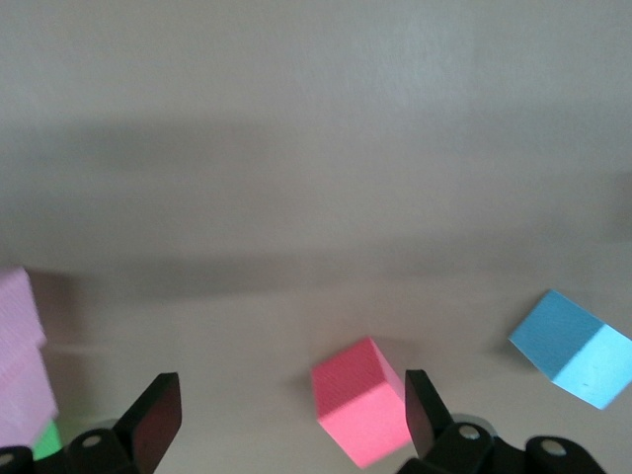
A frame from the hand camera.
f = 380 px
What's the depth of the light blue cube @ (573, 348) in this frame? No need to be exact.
Its depth is about 29 cm.

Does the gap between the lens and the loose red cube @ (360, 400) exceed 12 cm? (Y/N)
Y

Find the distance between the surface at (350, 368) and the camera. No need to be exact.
30 cm.

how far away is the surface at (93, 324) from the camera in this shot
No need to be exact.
It's about 29 cm away.

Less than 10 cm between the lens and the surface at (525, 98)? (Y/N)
N

